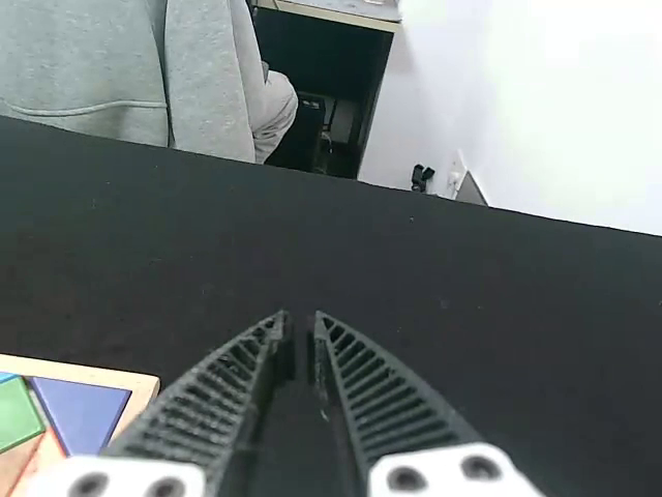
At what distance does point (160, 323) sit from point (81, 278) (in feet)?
0.204

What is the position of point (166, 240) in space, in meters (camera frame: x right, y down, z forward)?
(-0.108, 0.000, 0.319)

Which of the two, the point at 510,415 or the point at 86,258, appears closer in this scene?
the point at 510,415

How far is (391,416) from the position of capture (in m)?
0.088

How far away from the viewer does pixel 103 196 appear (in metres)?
0.347

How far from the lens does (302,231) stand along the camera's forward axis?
1.135 feet

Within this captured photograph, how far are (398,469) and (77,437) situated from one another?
190 mm

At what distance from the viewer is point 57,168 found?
1.201 feet

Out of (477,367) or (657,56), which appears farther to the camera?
(657,56)

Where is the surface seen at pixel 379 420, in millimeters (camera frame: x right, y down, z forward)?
(10, 33, 87)

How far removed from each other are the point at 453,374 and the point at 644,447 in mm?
104

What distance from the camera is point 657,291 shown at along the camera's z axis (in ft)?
1.141

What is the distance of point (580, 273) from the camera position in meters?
0.352

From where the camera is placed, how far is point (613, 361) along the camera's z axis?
0.945 ft

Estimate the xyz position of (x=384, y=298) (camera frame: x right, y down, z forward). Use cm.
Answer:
(3.8, 3.7, 30.3)

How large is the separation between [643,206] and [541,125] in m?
0.322

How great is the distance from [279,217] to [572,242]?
0.236 m

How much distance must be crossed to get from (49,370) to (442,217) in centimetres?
28.8

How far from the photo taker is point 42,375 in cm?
23.1

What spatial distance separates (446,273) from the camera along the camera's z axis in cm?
33.0

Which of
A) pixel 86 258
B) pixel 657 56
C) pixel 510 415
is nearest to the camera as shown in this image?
pixel 510 415

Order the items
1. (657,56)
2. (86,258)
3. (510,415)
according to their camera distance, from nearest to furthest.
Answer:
(510,415) → (86,258) → (657,56)

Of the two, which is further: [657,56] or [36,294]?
[657,56]
